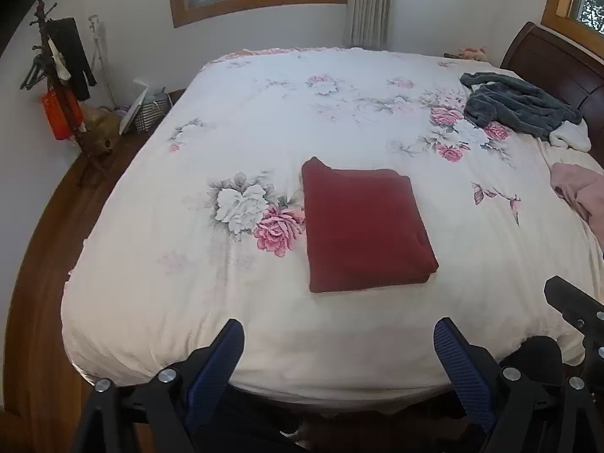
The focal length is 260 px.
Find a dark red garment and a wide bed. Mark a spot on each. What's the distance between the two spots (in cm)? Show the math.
Dark red garment: pixel (364, 227), depth ≈ 48.9 cm
Wide bed: pixel (177, 257), depth ≈ 46.8 cm
Difference in the image plane ≈ 38.9 cm
Depth difference = 48.9 - 46.8 = 2.1 cm
Straight-line distance = sqrt(difference in the image plane^2 + depth difference^2) = sqrt(38.9^2 + 2.1^2) = 39.0 cm
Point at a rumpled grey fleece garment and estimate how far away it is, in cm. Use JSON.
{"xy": [516, 104], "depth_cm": 77.8}
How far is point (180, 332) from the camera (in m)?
0.385
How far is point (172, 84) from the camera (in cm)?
157.2
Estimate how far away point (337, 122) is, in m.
0.812
